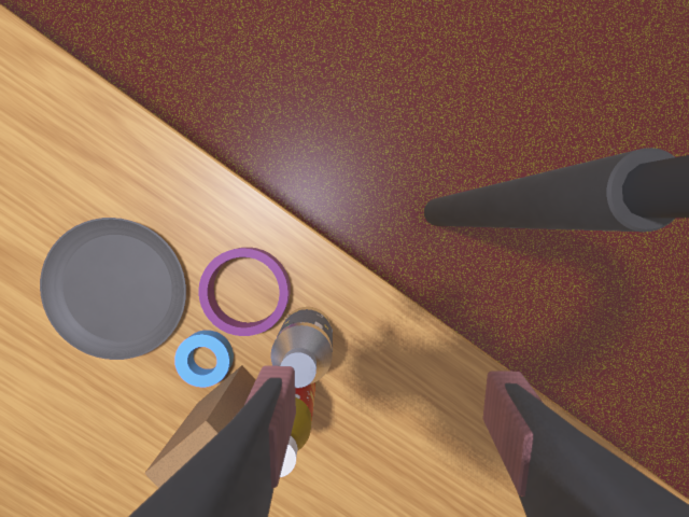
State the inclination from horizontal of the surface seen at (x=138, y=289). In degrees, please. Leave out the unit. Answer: 0
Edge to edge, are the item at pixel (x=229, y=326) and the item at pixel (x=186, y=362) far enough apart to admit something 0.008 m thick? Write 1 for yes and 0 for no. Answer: 1
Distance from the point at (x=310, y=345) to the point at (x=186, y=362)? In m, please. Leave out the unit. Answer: 0.167
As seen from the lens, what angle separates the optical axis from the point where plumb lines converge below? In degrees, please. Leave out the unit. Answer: 5
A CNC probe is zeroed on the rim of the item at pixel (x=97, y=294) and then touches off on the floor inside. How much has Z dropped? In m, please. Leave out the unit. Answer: 0.009
